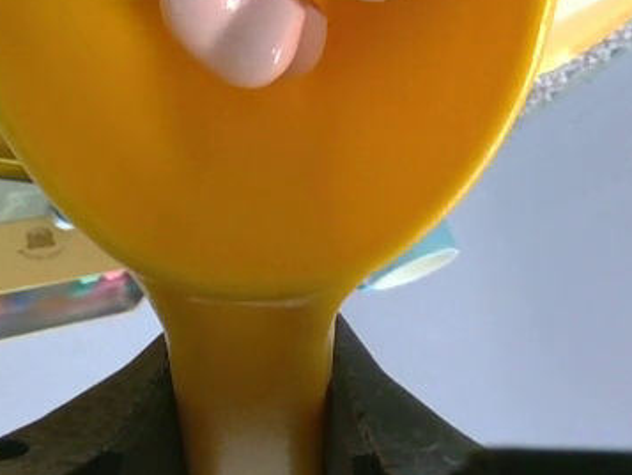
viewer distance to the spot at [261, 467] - 4.1 in
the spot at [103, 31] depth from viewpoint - 3.1 in
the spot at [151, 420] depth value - 3.3 in
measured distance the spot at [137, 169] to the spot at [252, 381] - 1.3 in
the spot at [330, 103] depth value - 3.3 in
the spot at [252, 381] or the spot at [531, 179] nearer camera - The spot at [252, 381]
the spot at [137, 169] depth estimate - 3.2 in
